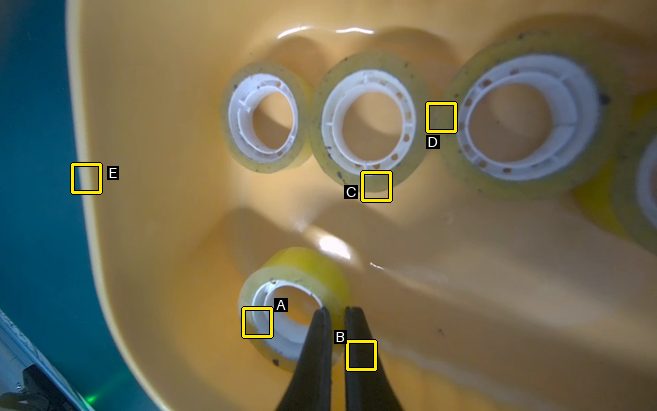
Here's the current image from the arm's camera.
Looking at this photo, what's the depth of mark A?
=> 9.5 centimeters
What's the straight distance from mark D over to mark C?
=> 3.1 centimeters
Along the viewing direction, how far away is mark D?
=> 7.8 centimeters
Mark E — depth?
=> 7.1 centimeters
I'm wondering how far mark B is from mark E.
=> 9.9 centimeters
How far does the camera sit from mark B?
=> 6.9 centimeters
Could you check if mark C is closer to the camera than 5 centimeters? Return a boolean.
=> false
